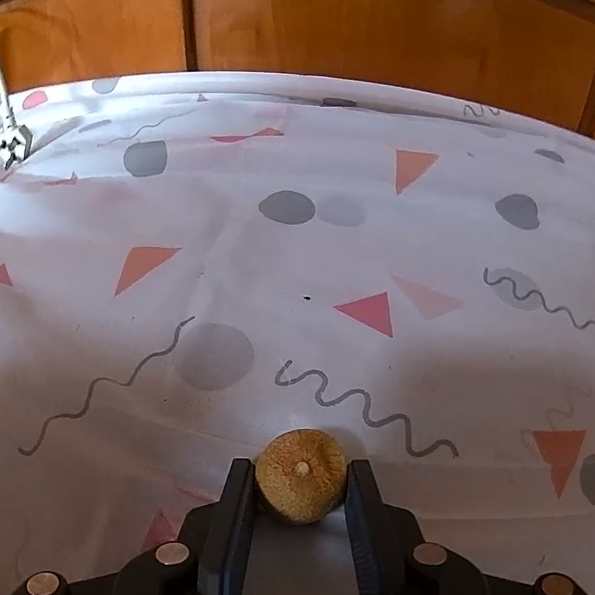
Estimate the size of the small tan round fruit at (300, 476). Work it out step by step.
Physical span ~ 2.6 cm
Edge pixels: (300, 429), (300, 523)
Apparent span = 523 - 429 = 94 px
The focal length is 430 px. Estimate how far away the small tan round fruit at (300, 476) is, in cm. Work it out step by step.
Depth = focal length * physical span / apparent span = 430 * 2.6 / 94 = 11.9 cm
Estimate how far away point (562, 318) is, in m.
0.18
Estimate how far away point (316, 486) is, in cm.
10.8
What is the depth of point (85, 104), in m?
0.33
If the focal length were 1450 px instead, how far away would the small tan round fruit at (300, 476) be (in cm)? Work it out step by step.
Depth = focal length * physical span / apparent span = 1450 * 2.6 / 94 = 40.1 cm
